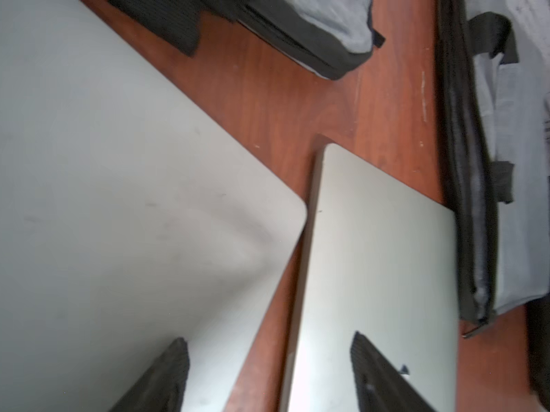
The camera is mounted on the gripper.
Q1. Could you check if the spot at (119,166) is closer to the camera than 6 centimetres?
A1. No.

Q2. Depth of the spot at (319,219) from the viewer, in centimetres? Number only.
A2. 15.5

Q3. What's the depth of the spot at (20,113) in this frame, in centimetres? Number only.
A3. 8.1

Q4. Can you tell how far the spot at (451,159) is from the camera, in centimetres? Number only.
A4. 25.8

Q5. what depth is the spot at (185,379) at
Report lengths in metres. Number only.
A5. 0.091

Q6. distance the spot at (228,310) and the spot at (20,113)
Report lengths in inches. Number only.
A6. 4.4

